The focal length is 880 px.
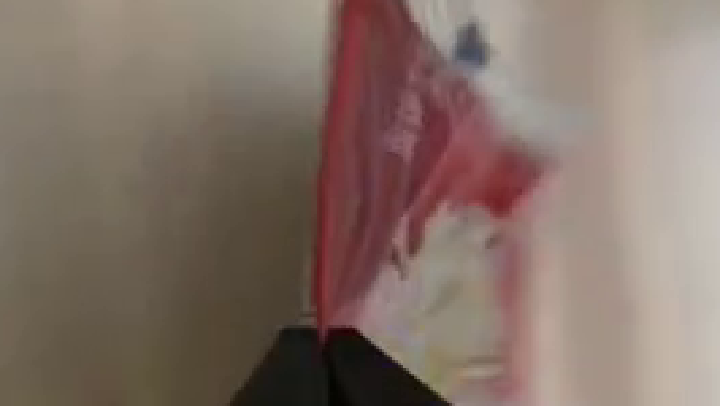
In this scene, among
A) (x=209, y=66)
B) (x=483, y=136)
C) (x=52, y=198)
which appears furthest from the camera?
(x=483, y=136)

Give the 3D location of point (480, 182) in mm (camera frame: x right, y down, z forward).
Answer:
(24, -4, 184)

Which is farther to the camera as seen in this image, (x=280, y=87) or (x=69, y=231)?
(x=280, y=87)

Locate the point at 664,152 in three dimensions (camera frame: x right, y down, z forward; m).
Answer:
(0.081, -0.014, 0.248)

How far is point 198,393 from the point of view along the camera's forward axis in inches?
6.10

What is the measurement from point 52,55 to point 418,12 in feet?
0.275

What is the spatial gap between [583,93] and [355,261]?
0.110 meters

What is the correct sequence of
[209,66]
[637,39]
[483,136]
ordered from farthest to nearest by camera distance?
[637,39]
[483,136]
[209,66]

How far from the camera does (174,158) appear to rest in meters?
0.155

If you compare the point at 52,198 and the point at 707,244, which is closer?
the point at 52,198

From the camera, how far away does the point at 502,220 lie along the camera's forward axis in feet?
0.646

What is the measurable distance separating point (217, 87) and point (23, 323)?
0.182 ft

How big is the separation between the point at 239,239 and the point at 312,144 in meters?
0.025

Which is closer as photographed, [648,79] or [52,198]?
[52,198]

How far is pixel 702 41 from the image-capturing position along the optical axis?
0.854ft

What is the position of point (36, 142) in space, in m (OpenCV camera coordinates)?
(-0.053, -0.010, 0.138)

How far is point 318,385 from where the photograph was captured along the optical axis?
0.087m

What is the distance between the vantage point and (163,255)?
5.99 inches

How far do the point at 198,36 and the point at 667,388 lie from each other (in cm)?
16.2

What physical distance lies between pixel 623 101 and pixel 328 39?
96 mm

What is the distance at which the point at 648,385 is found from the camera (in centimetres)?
24.1

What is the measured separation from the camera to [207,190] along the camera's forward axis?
15.8cm

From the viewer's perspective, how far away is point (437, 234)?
172 millimetres
